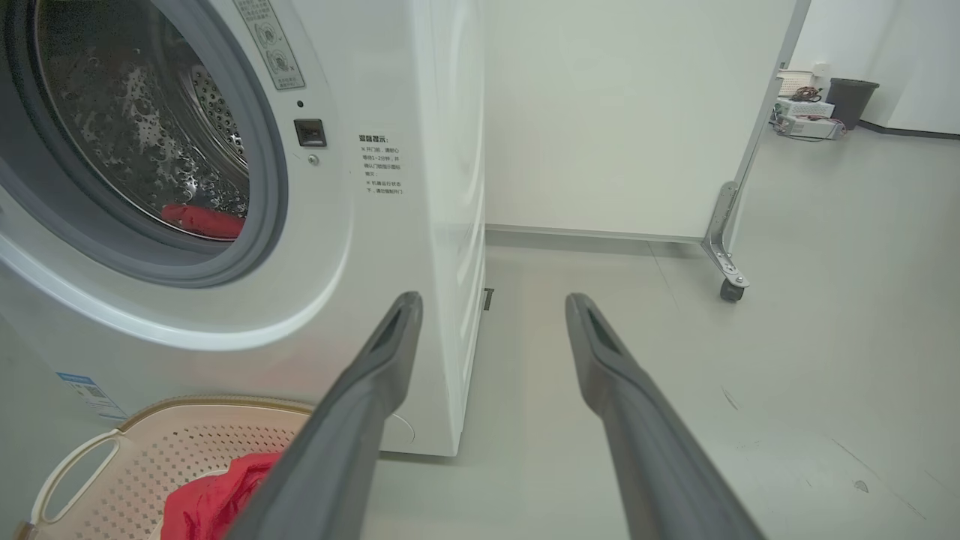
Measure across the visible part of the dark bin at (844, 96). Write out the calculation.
Real size ≈ 25.0 cm
Endpoints: (829, 88), (865, 108)
Size in the image = √((865 − 829)² + (108 − 88)²) = 41 px
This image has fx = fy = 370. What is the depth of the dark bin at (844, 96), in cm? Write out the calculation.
Distance from the camera = focal length × real size ÷ size in the image = 370 × 25.0 ÷ 41 = 225.6 cm
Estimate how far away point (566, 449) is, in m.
0.556
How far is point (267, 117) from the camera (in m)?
0.281
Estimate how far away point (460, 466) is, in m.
0.534
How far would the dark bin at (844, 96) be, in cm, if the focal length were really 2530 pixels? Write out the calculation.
Distance from the camera = focal length × real size ÷ size in the image = 2530 × 25.0 ÷ 41 = 1542.7 cm
